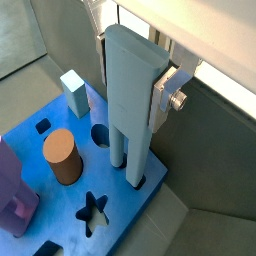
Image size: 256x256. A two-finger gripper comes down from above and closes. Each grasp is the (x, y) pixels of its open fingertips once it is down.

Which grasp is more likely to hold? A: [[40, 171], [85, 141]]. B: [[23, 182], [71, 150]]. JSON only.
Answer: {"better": "A", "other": "finger_hits_object"}

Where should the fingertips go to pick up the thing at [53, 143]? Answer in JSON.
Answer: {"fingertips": [[44, 176], [84, 146]]}

